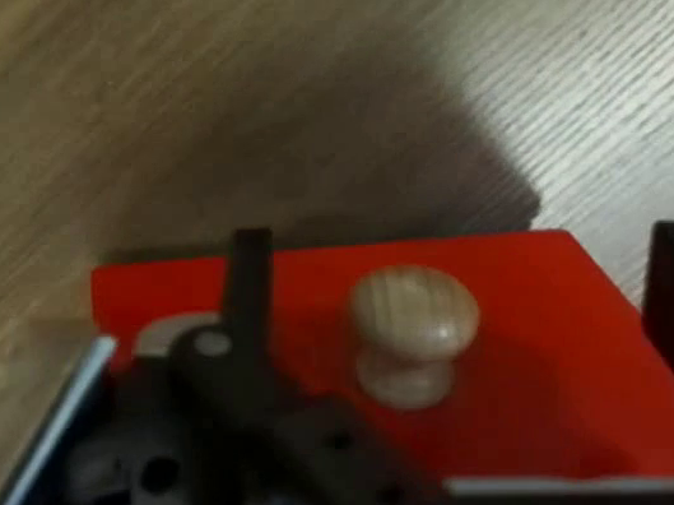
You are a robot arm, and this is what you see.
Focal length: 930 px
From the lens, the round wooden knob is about 0.172 m away.
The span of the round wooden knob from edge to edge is 0.022 m.
